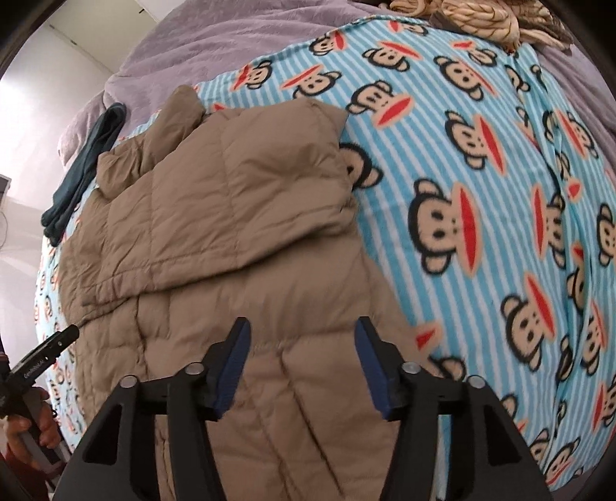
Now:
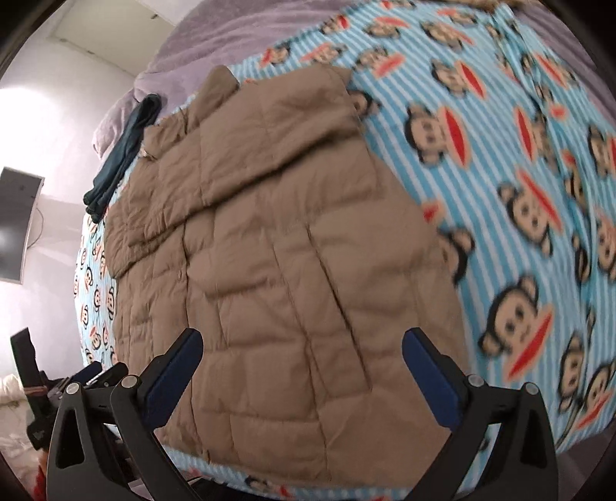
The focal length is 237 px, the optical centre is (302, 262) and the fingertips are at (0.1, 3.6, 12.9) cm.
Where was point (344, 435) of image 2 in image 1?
out of view
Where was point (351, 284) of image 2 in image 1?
[329, 424]
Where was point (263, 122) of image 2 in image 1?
[227, 187]
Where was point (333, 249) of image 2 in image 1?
[310, 387]
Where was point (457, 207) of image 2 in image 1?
[456, 329]
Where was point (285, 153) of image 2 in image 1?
[254, 253]
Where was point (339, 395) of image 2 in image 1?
out of view
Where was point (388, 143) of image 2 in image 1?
[386, 237]
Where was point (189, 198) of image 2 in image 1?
[140, 274]
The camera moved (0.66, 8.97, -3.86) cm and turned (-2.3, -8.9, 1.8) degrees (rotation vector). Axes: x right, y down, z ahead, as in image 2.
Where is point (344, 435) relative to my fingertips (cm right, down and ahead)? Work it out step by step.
In image 1: out of view, so can't triangulate
Estimated depth ~ 15.1 cm
Right of the camera ~ 3.4 cm
Down from the camera ~ 13.9 cm
Offset = (right, down, depth) - fingertips = (3.4, 13.9, 15.1) - (0.1, 3.6, 12.9) = (3.3, 10.3, 2.2) cm
Would the fingertips close on that exact spot? no
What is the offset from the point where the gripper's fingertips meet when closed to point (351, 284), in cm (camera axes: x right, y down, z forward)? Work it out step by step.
In image 1: (329, 424)
Lens distortion: too large to triangulate
Estimated depth ~ 17.5 cm
Right of the camera = (x - centre x) * depth / focal length = (351 - 302) * 17.5 / 237 = 3.6 cm
Down from the camera = (y - centre y) * depth / focal length = (284 - 262) * 17.5 / 237 = 1.6 cm
Offset = (right, down, depth) - fingertips = (3.6, 1.6, 17.5) - (0.1, 3.6, 12.9) = (3.5, -2.0, 4.6) cm
Would the fingertips close on that exact spot? no
